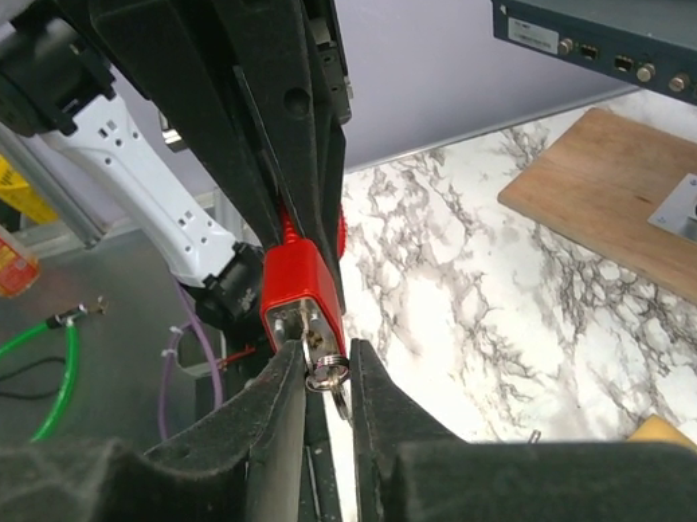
[INFO] depth to the wooden board located at (643, 211): 25.3 inches
[INFO] the surface at (337, 168) z-depth: 8.3 inches
[INFO] the surface at (277, 77) camera range: 6.1 inches
